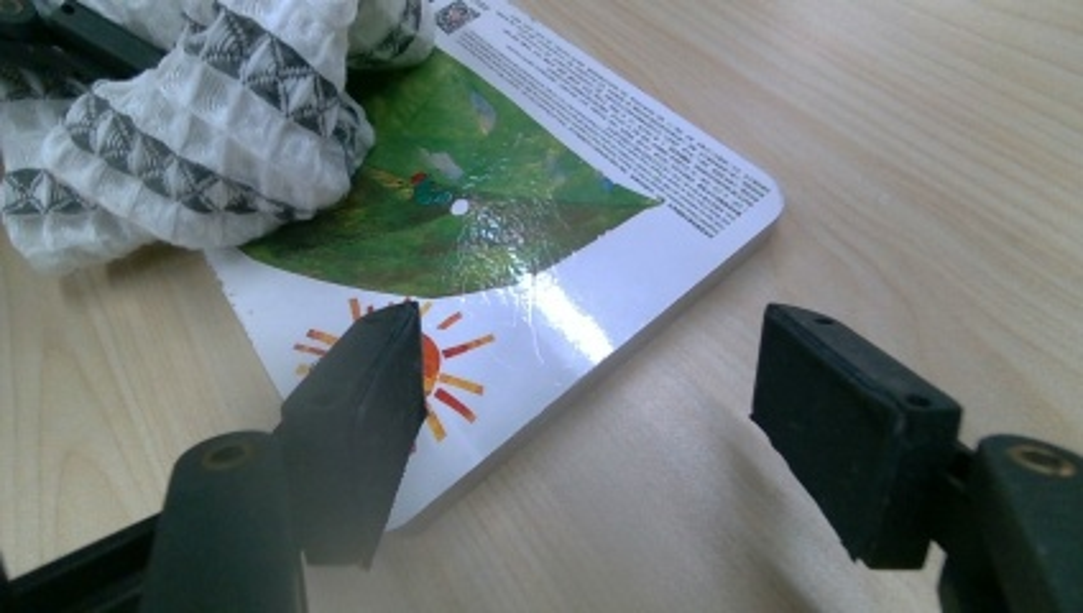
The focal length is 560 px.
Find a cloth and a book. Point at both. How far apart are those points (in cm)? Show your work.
Cloth: pixel (192, 154), depth ≈ 13.0 cm
Book: pixel (547, 210), depth ≈ 14.5 cm
Offset in the image plane ≈ 8.5 cm
Depth offset = 14.5 - 13.0 = 1.5 cm
Distance = √(offset in the image plane² + depth offset²) = √(8.5² + 1.5²) = 8.6 cm
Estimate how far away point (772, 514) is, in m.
0.112
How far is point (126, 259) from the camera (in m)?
0.176
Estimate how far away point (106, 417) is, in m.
0.147
